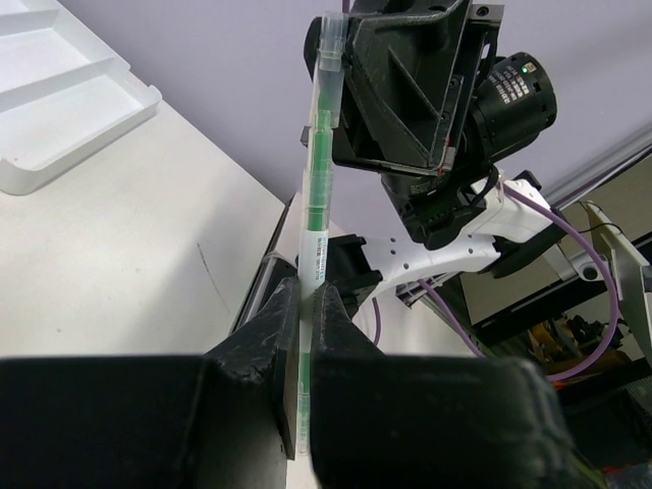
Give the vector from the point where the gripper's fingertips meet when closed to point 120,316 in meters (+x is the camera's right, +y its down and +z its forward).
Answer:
(-0.185, 0.047, 0.221)

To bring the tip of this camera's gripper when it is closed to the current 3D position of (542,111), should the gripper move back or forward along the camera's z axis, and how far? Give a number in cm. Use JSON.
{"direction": "forward", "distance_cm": 11.0}

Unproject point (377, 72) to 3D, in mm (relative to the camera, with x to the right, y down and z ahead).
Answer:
(18, -62, 141)

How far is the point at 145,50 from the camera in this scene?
0.611 meters

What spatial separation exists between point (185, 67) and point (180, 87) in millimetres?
33

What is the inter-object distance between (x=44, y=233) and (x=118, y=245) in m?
0.066

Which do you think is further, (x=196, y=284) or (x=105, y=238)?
(x=196, y=284)

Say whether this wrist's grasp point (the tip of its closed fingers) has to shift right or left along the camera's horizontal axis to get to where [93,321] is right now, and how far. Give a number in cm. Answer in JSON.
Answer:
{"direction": "left", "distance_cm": 19.9}

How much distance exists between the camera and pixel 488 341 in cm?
337.0

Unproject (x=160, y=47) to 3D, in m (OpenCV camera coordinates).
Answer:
(-0.253, -0.307, 0.606)

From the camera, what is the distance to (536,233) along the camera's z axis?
0.477 m

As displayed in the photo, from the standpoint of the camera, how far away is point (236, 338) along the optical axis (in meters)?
0.090

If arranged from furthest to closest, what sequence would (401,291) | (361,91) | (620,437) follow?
(620,437) → (401,291) → (361,91)

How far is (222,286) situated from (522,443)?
1.562 ft

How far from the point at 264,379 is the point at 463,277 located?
3.896 m

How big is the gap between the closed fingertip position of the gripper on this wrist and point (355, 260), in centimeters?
28.6

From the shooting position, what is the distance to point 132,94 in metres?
0.558

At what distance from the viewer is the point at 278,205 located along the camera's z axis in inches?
26.72

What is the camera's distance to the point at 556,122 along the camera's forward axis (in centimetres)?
59.9

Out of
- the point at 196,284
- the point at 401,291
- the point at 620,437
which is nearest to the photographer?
the point at 196,284

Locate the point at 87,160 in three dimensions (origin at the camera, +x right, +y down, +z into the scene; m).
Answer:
(-0.268, -0.099, 0.445)

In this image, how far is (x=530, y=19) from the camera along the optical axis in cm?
53.0

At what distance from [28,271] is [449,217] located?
354 mm

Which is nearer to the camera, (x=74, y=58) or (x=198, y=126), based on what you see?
(x=74, y=58)

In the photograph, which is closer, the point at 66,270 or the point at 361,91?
the point at 361,91

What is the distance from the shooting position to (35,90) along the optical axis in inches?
16.97

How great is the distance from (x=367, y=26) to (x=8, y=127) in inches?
16.94
